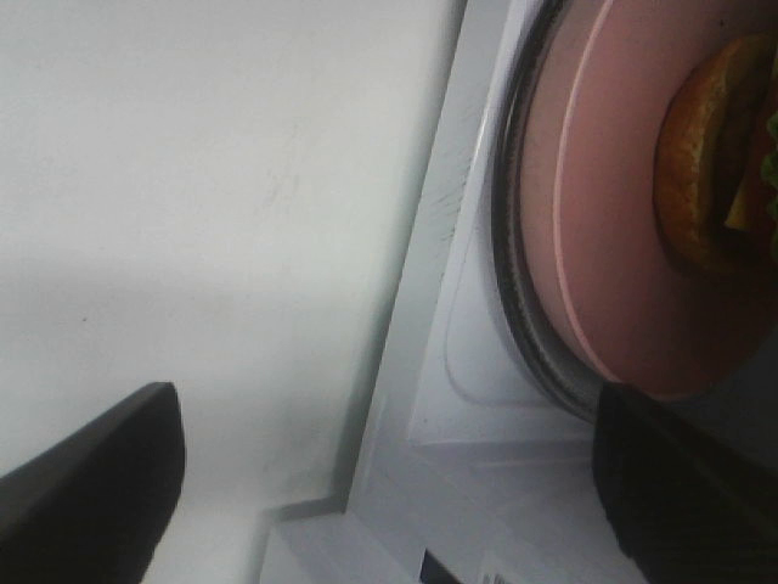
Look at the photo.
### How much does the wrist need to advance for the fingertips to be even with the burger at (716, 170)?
That'd be 15.8 cm.

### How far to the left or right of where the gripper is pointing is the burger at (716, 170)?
Roughly 14.5 cm to the right.

